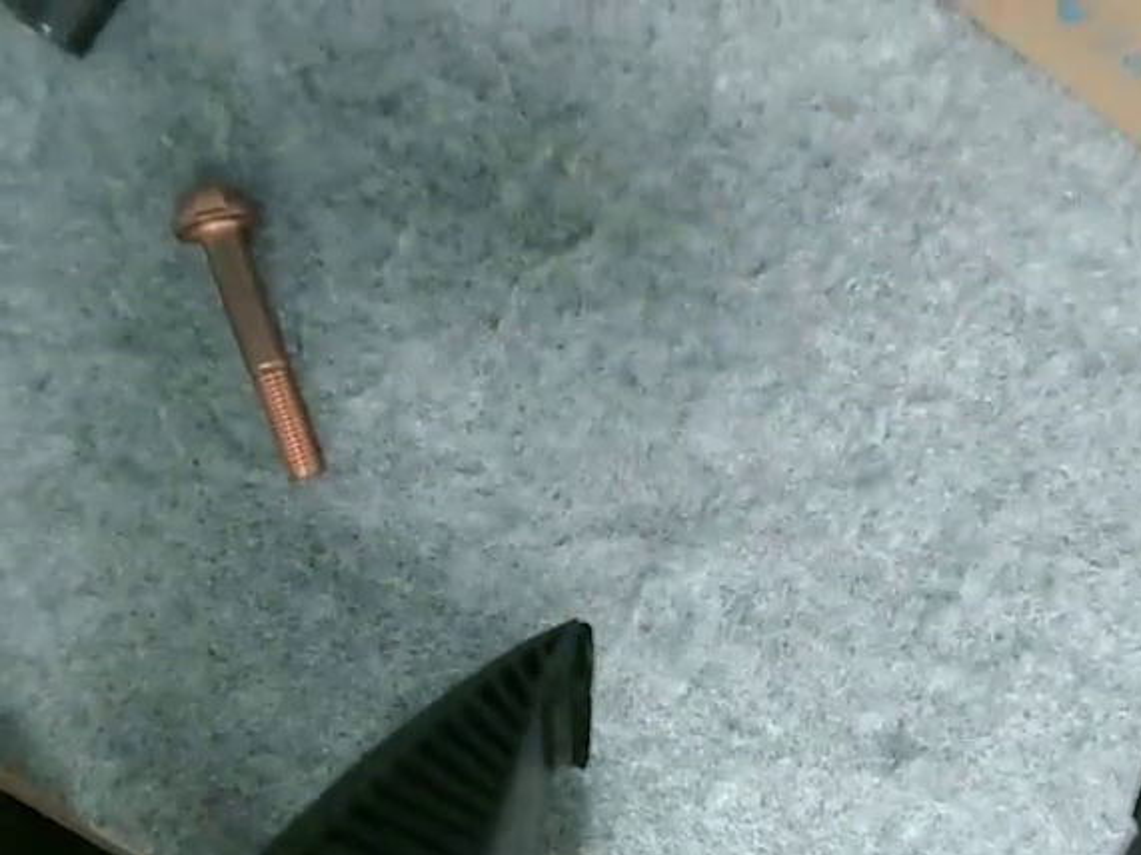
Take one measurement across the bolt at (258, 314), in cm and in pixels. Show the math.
Actual size ≈ 6.7 cm
Edge pixels: (198, 187), (319, 444)
Size in pixels = sqrt((319 - 198)^2 + (444 - 187)^2) = 284 px
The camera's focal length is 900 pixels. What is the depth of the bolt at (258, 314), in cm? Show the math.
Distance = focal length * actual size / size in pixels = 900 * 6.7 / 284 = 21.2 cm
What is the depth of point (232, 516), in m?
0.228
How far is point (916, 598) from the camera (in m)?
0.244
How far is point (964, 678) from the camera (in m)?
0.245
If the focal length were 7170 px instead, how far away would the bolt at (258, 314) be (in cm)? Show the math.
Distance = focal length * actual size / size in pixels = 7170 * 6.7 / 284 = 169.2 cm
